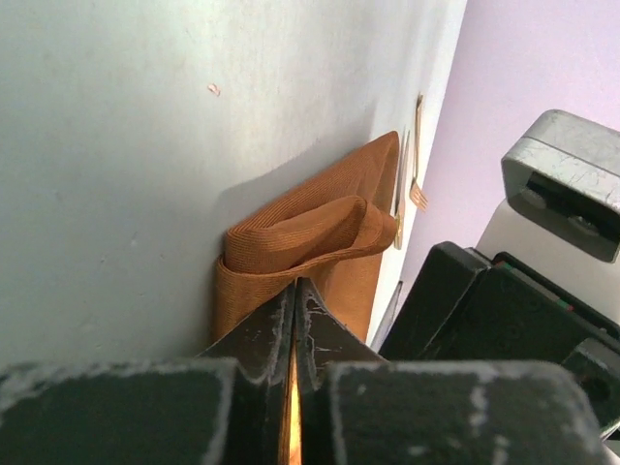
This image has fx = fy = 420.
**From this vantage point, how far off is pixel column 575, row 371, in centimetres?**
13.4 centimetres

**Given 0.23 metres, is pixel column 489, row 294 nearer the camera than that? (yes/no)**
yes

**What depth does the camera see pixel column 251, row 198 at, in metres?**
0.117 metres

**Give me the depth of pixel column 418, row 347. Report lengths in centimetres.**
17.1 centimetres

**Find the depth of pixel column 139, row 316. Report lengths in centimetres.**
8.4 centimetres

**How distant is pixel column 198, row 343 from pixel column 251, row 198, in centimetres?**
4.2 centimetres

